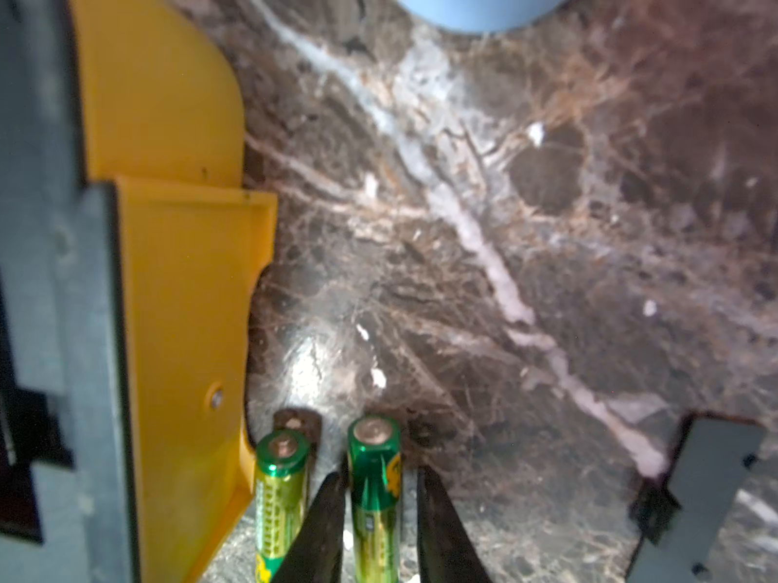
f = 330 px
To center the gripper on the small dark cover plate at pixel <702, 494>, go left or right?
It's right for the small dark cover plate at pixel <702, 494>.
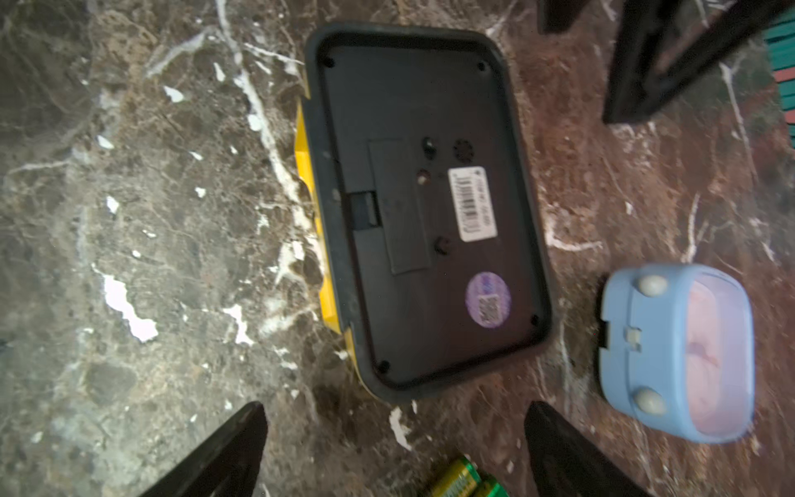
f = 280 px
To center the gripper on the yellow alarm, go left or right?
It's right for the yellow alarm.
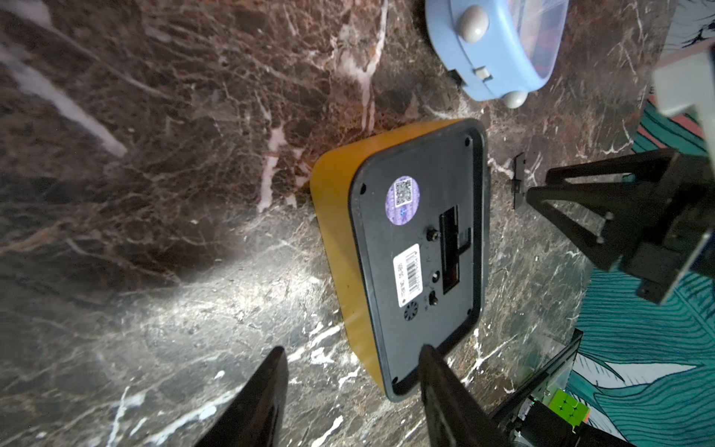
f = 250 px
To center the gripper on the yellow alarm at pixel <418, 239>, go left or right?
It's right for the yellow alarm at pixel <418, 239>.
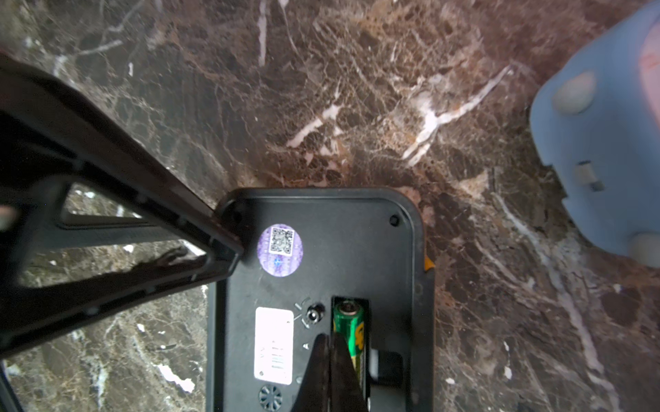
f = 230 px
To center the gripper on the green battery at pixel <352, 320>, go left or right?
It's right for the green battery at pixel <352, 320>.
